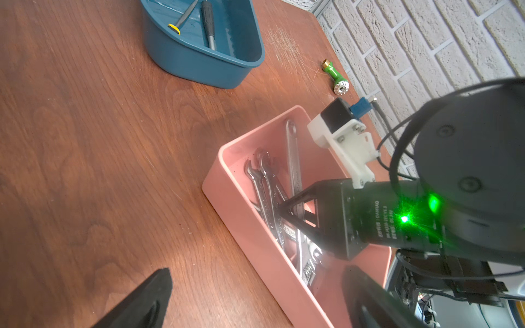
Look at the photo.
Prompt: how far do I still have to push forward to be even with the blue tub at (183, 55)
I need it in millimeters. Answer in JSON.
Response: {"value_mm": 193}

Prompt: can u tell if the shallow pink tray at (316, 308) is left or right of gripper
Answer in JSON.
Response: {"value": "right"}

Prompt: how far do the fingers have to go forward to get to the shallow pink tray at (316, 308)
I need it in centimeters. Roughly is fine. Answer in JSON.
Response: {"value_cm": 3}

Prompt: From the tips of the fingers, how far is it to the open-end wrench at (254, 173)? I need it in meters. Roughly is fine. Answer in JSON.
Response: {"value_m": 0.18}

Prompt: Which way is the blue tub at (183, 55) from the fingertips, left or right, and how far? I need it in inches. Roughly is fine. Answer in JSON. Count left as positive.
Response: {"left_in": 4}

